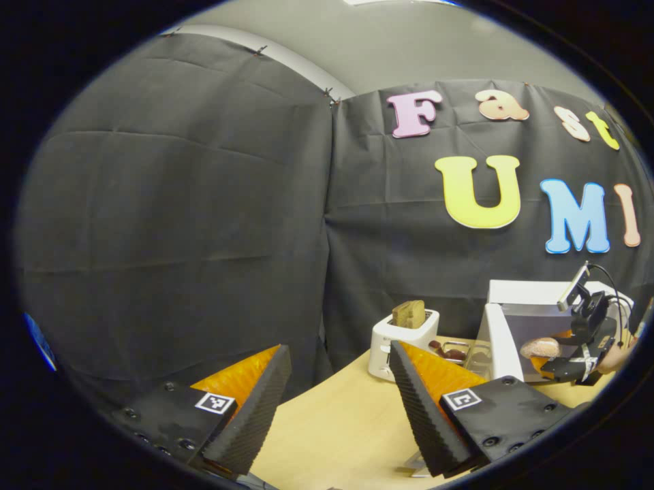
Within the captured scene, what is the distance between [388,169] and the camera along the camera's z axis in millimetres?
875

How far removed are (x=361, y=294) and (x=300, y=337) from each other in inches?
13.23

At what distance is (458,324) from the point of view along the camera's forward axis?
2.132 feet

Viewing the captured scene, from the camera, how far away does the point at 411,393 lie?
0.080 m

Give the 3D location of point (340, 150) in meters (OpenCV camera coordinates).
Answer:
(0.066, -0.555, 1.022)

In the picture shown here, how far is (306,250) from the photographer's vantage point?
880mm

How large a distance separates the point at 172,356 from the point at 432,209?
1077 mm

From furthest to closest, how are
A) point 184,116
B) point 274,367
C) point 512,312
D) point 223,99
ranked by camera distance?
1. point 223,99
2. point 184,116
3. point 512,312
4. point 274,367

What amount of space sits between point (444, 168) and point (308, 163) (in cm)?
58.7

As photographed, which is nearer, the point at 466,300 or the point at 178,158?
the point at 178,158

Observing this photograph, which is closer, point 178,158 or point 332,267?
point 178,158

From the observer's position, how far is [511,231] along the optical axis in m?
0.567

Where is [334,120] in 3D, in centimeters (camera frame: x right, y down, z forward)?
(3.2, -81.9, 107.3)

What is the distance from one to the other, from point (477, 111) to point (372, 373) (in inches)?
49.45

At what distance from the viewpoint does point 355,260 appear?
925 millimetres

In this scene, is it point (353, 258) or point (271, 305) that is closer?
point (271, 305)

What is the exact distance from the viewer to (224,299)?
62.0cm

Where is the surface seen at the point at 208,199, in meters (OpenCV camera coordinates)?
(-0.374, -0.166, 0.603)

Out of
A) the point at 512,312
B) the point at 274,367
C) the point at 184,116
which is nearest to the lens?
the point at 274,367

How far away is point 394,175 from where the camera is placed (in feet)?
2.818

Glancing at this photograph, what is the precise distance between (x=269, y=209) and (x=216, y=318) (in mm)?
469

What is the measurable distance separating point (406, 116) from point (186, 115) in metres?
0.984

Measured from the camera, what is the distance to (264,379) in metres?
0.093
